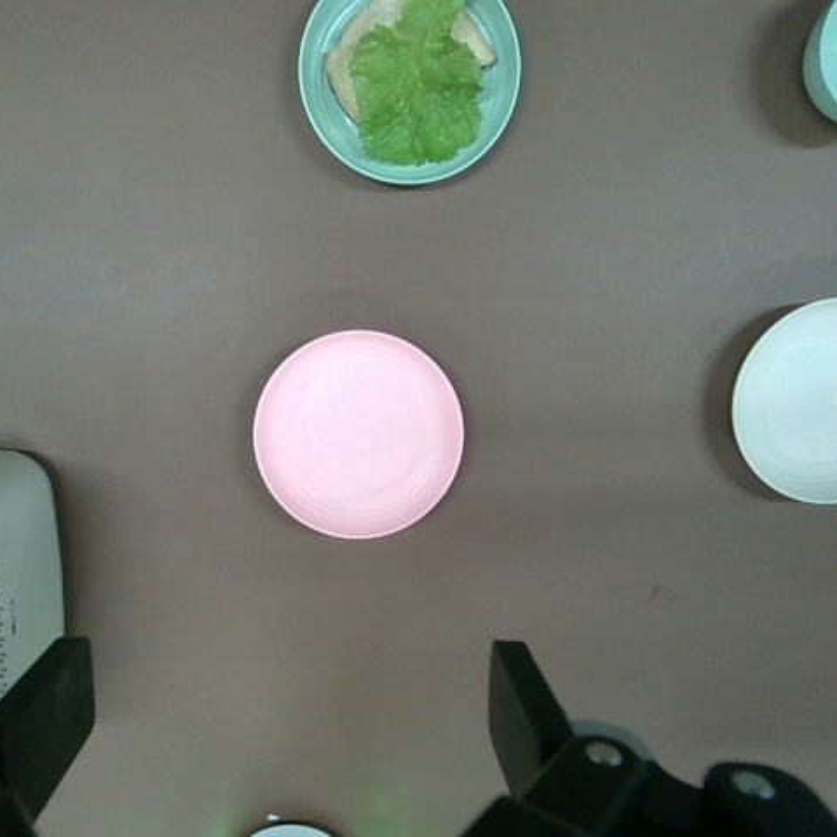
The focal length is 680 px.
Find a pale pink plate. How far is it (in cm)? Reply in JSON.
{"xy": [356, 419], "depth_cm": 66.1}
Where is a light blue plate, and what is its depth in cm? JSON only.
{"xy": [496, 86], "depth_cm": 60.5}
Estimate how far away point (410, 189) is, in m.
0.634
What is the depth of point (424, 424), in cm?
65.8
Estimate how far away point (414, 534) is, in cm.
68.1
